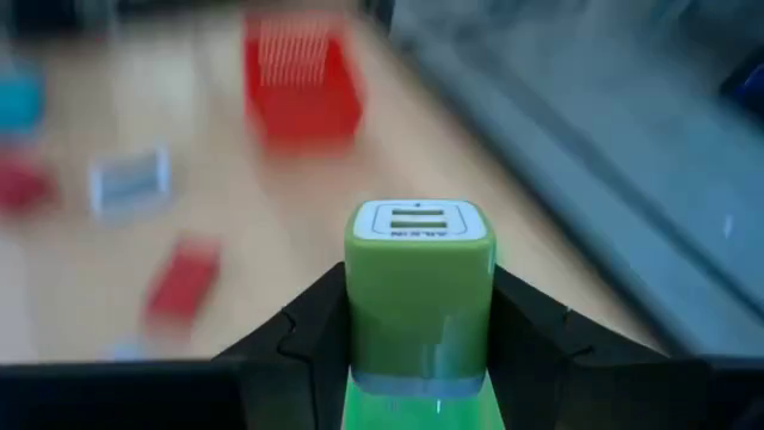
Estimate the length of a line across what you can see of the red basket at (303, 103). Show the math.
Real size ≈ 12.5 cm
Opposite edges: (246, 82), (351, 77)
Size in the image = √((351 - 246)² + (82 - 77)²) = 105 px
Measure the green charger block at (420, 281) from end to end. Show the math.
Real size ≈ 4.6 cm
Opposite edges: (420, 201), (420, 395)
Size in the image = 395 - 201 = 194 px
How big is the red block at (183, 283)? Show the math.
Real size ≈ 8.1 cm
Opposite edges: (163, 323), (207, 240)
Size in the image = √((207 - 163)² + (323 - 240)²) = 94 px
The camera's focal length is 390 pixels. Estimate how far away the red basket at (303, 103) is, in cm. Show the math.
Distance = focal length × real size / size in the image = 390 × 12.5 / 105 = 46.4 cm
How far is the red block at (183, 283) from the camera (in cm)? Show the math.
Distance = focal length × real size / size in the image = 390 × 8.1 / 94 = 33.6 cm
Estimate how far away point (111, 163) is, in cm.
39.4
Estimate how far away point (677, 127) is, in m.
2.116
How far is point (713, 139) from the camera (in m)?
2.089
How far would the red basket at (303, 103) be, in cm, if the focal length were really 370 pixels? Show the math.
Distance = focal length × real size / size in the image = 370 × 12.5 / 105 = 44.0 cm
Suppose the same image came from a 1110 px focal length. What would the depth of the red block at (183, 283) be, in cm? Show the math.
Distance = focal length × real size / size in the image = 1110 × 8.1 / 94 = 95.6 cm
